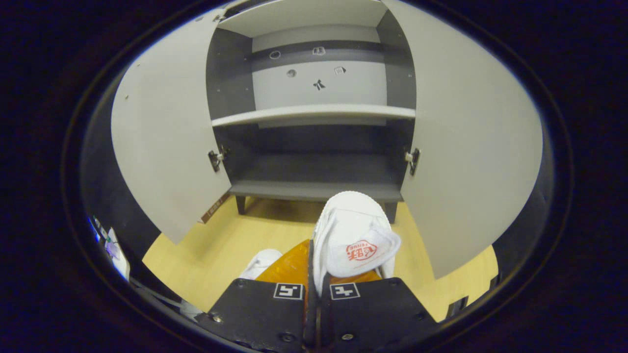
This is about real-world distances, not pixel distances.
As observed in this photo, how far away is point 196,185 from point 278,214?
10.62 inches

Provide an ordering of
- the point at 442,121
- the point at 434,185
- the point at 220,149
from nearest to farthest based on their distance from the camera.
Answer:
the point at 442,121
the point at 434,185
the point at 220,149

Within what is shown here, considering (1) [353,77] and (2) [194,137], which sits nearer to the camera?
(2) [194,137]

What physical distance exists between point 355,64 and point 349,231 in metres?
0.576

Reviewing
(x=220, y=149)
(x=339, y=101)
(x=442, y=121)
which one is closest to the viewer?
(x=442, y=121)

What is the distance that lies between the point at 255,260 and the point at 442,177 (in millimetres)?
389

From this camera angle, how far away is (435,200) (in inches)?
7.83

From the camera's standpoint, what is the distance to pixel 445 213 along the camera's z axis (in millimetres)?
169

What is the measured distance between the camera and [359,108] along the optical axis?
253mm

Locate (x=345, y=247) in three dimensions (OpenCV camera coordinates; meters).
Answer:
(0.025, 0.064, 0.120)

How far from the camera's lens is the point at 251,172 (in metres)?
0.473

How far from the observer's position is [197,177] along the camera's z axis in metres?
0.283

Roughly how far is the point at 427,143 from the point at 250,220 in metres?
0.508

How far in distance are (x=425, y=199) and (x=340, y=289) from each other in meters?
0.253

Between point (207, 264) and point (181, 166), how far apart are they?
0.286m

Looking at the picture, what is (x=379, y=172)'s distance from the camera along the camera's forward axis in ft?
1.427

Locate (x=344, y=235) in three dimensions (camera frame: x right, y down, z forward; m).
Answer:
(0.026, 0.057, 0.134)

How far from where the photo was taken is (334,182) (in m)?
0.406

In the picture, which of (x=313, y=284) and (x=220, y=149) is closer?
(x=313, y=284)

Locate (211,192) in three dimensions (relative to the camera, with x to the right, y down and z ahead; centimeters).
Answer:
(-25.4, 3.5, 32.6)

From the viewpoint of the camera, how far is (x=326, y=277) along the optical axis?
0.272ft

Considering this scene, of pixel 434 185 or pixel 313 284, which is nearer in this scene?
pixel 313 284

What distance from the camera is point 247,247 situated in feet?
1.162
